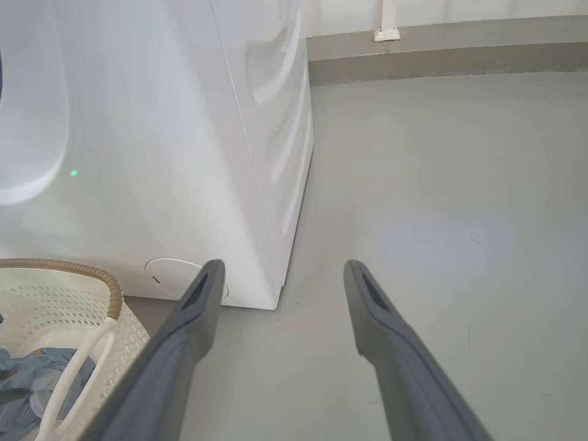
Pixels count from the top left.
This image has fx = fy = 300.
Input: Quick one: the washing machine at <158, 153> or pixel <382, 233>, which is farther out from the camera? Format: JSON
Output: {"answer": "pixel <382, 233>"}
Input: What's the depth to pixel <498, 147>, in millimeters? Format: JSON
Output: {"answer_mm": 554}
Input: If you measured straight from the washing machine at <158, 153> to pixel <382, 233> with a ruler, what would you get, in millimeters? Format: JSON
Output: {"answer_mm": 348}
